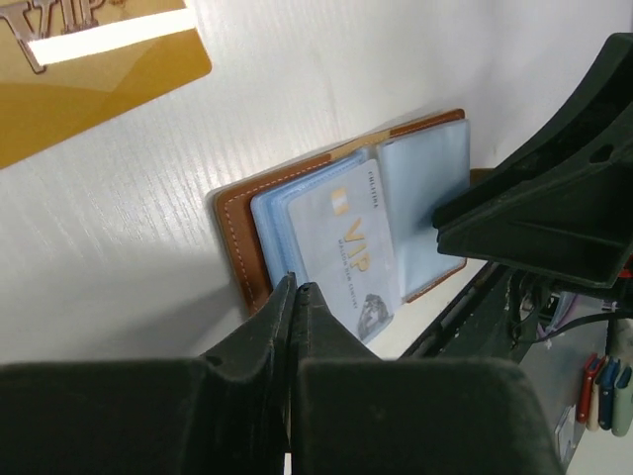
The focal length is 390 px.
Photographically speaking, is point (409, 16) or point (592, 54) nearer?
point (409, 16)

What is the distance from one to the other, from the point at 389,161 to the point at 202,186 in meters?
0.093

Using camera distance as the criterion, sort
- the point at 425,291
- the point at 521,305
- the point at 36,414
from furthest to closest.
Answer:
the point at 521,305, the point at 425,291, the point at 36,414

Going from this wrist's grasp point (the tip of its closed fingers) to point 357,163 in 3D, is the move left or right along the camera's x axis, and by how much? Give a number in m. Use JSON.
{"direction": "right", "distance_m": 0.024}

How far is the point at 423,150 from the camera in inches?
8.14

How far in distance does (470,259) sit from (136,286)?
0.792 feet

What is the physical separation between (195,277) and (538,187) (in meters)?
0.151

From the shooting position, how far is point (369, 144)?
18.6 cm

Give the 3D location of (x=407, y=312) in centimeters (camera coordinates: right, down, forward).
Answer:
(5.6, 4.4, 24.6)

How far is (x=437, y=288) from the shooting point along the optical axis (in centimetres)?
26.7

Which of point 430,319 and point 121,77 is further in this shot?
point 430,319

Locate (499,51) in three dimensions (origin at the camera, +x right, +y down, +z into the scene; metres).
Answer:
(0.127, -0.134, 0.269)

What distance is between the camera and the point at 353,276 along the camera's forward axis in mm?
183

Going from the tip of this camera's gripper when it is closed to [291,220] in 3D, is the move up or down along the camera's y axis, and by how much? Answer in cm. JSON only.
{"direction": "up", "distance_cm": 2.7}

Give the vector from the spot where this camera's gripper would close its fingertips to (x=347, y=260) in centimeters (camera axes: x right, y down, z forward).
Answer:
(1.9, -1.0, 3.0)

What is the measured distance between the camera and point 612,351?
735 mm

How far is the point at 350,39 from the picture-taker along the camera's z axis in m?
0.173

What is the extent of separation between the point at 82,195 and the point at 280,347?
0.253ft

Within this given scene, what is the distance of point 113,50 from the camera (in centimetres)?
11.2

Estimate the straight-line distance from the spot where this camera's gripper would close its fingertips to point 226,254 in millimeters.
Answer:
33

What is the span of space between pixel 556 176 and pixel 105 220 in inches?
7.03

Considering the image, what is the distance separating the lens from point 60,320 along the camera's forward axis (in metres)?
0.114

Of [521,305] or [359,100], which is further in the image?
[521,305]

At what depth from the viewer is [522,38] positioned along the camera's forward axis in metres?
0.290

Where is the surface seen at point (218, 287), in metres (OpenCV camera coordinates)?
(-0.039, 0.017, 0.149)

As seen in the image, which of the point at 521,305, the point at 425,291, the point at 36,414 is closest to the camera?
the point at 36,414

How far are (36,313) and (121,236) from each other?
31mm
